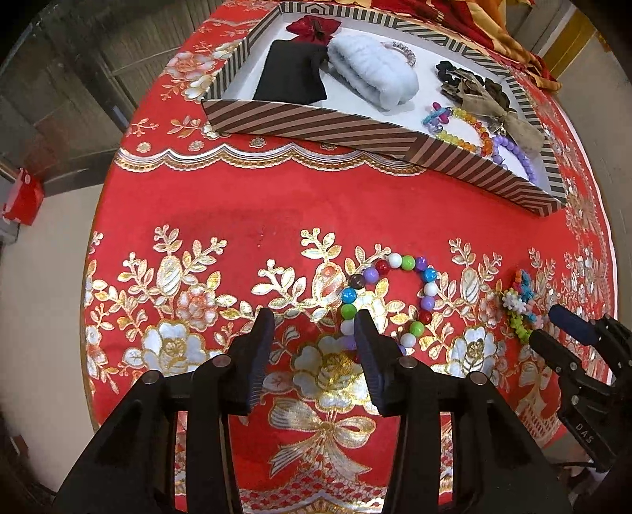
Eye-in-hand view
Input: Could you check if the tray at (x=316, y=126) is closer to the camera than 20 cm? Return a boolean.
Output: True
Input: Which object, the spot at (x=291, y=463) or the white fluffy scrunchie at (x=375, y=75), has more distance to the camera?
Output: The white fluffy scrunchie at (x=375, y=75).
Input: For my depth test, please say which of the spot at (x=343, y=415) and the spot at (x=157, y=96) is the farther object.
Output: The spot at (x=157, y=96).
